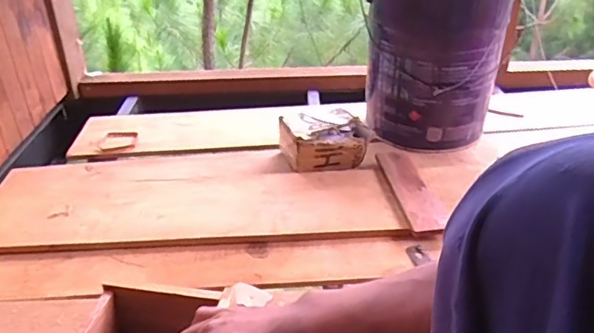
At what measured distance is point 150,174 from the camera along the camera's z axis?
1024 mm

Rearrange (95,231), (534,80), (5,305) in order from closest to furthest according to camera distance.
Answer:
(5,305)
(95,231)
(534,80)

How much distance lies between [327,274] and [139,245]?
311mm

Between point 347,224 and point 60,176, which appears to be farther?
point 60,176

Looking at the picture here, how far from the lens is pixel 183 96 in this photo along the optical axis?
4.436 feet

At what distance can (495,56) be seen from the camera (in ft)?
3.493

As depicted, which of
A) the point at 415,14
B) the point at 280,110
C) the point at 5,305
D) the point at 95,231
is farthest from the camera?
the point at 280,110

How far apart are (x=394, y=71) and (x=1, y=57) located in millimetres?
782

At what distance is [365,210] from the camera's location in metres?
0.916

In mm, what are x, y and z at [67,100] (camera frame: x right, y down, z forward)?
(-581, -168, 1311)

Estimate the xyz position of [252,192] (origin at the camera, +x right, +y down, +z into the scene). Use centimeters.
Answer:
(-8.3, 4.8, 96.8)

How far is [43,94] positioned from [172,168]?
40.5 centimetres

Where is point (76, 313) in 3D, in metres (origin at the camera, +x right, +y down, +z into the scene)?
(-0.316, 0.211, 0.739)

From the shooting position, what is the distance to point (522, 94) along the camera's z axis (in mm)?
1366

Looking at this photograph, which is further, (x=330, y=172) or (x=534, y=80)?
(x=534, y=80)

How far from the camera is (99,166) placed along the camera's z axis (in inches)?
41.63

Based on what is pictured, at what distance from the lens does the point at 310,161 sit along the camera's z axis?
1010 mm

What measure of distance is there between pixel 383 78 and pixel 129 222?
0.572 metres

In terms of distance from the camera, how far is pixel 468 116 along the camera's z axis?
3.572 ft

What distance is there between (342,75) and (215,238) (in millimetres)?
689

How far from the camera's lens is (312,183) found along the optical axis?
98.9 cm

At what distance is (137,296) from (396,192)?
1.688ft
